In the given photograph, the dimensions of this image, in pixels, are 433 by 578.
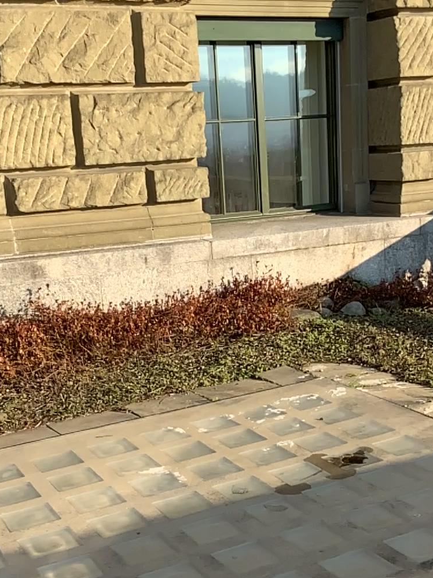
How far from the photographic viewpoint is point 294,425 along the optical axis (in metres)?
3.95

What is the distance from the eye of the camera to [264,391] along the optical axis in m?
4.49

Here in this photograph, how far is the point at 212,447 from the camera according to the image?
12.4ft

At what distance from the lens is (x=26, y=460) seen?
3823 mm

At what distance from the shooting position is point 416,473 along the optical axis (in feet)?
10.9

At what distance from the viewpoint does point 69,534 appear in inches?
121
